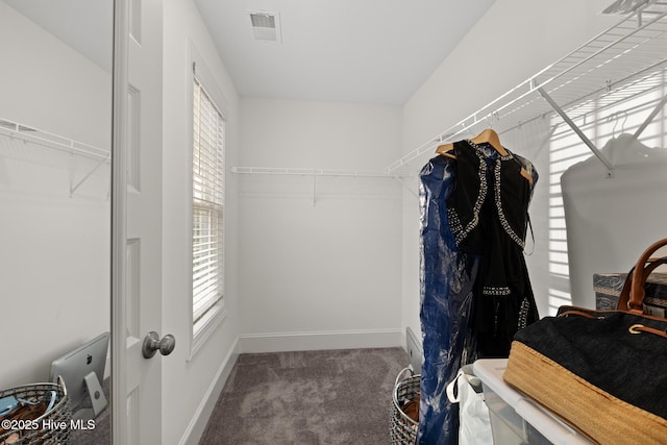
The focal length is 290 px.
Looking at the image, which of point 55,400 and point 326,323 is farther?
point 326,323

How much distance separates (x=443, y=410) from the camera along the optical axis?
1072mm

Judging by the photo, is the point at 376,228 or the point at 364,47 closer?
the point at 364,47

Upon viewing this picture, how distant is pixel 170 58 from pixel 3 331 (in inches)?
55.4

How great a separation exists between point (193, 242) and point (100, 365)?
1198 mm

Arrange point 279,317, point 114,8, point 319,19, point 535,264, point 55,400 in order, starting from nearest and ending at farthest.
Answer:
point 55,400, point 114,8, point 535,264, point 319,19, point 279,317

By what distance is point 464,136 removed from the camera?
1.99 m

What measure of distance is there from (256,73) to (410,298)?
251 centimetres

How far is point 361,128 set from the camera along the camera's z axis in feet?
10.2

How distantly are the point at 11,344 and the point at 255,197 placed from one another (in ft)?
8.44

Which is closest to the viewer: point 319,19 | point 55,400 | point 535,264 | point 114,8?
point 55,400

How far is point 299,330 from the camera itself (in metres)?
3.00

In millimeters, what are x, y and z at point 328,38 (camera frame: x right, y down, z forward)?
(-32, -1276, 2014)

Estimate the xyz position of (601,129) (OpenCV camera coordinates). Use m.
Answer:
(0.96, -0.33, 1.04)

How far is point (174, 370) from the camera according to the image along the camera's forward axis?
148cm

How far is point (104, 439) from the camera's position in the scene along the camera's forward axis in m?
0.67

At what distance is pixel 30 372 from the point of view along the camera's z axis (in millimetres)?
471

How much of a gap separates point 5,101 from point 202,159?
1.63 m

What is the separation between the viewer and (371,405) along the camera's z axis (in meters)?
2.09

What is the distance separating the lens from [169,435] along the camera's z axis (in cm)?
142

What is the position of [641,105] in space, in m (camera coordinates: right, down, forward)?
(0.98, -0.37, 0.92)

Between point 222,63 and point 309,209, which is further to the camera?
point 309,209

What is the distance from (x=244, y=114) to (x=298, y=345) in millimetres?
2414
